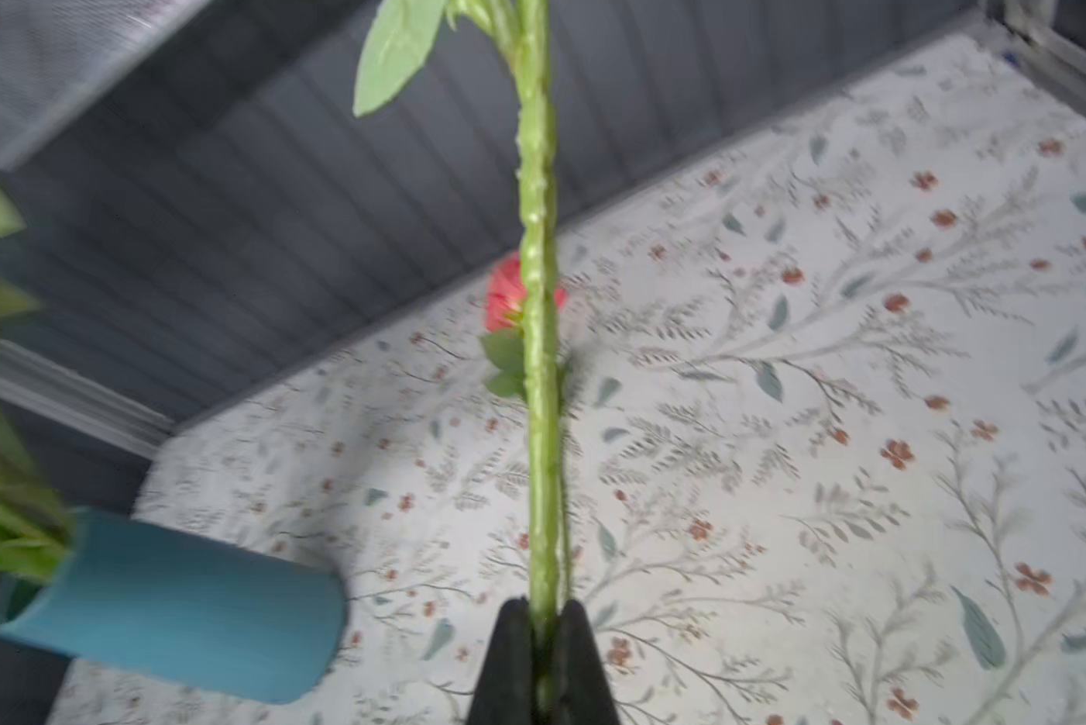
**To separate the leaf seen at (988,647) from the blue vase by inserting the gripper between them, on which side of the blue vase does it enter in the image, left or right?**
right

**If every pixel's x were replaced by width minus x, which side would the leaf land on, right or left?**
left

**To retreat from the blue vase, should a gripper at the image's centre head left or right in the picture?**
right

